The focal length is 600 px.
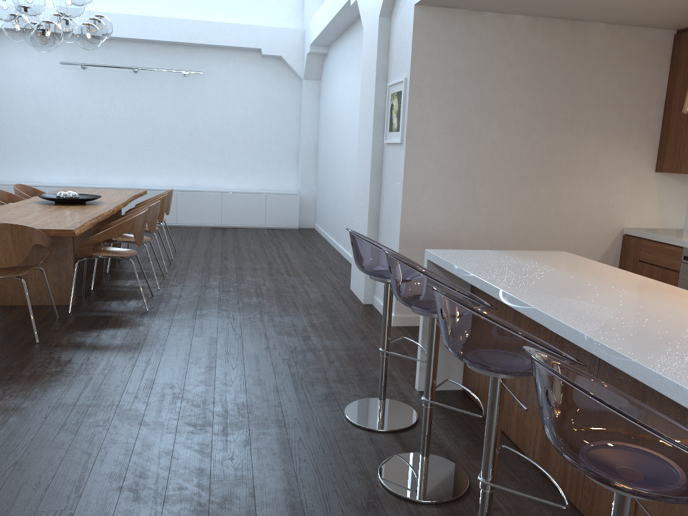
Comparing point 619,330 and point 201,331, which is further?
point 201,331

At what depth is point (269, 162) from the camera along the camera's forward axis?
34.6 feet

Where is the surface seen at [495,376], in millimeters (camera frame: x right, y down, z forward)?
(453, 355, 1781)

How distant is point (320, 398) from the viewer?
3.42 meters

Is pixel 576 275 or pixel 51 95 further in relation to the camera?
pixel 51 95

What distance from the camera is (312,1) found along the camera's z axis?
9.91 meters

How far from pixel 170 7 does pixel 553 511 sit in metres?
9.72

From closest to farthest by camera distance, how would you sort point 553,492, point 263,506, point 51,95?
point 263,506
point 553,492
point 51,95

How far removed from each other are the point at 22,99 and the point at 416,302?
9530mm

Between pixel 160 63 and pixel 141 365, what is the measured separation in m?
7.49

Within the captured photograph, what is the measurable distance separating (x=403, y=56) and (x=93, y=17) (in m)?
3.03

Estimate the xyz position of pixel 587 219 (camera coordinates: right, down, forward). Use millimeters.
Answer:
(2071, -329, 5067)

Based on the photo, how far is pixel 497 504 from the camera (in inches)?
96.9

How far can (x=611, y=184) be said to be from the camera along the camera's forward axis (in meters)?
5.05

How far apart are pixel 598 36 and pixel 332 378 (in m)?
3.46

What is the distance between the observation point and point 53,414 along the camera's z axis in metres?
3.06

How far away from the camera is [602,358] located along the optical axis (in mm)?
1840

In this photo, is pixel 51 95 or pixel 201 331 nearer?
pixel 201 331

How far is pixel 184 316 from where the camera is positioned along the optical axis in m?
4.90

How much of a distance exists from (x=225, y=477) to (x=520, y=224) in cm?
334

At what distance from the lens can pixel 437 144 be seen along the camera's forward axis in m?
4.70

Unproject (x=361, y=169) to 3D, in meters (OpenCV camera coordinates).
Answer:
(0.17, -0.84, 5.68)

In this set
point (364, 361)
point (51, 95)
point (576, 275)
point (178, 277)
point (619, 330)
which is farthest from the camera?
point (51, 95)
